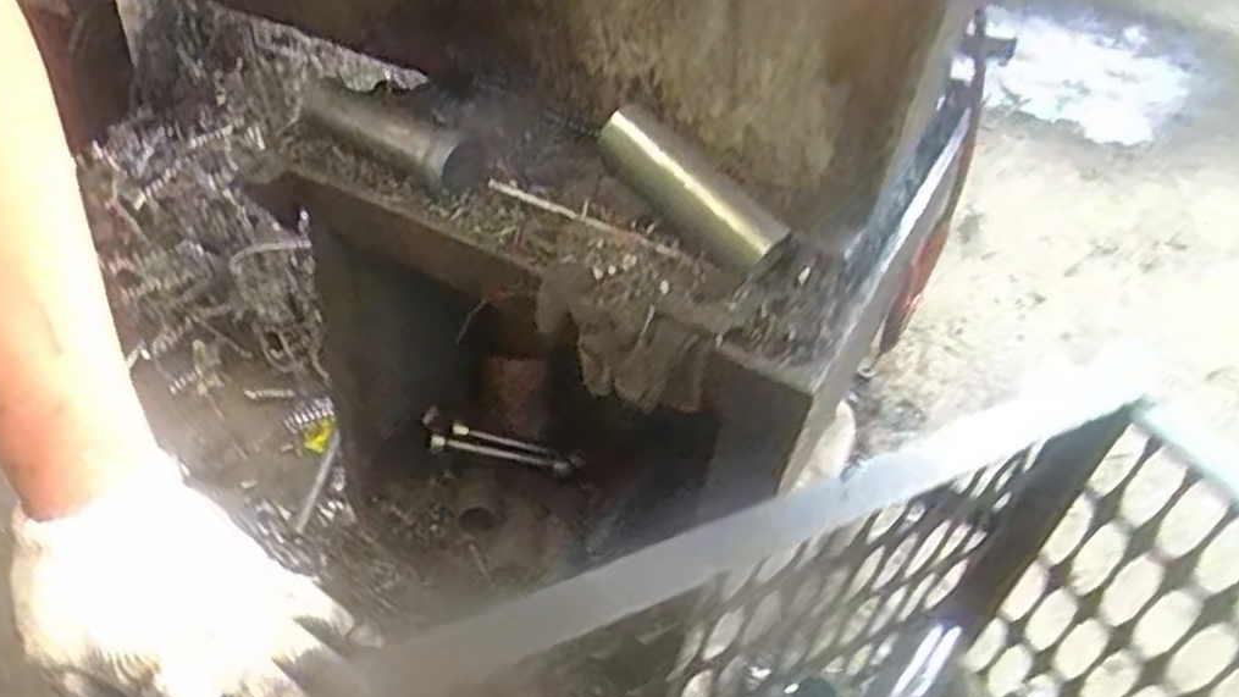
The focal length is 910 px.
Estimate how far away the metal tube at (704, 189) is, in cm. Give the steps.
Opposite edges: (605, 121), (767, 256)
True span ≈ 16.6 cm
Span in pixels = √((767 - 605)² + (256 - 121)²) = 211 px
Distance = focal length × true span / span in pixels = 910 × 16.6 / 211 = 71.6 cm
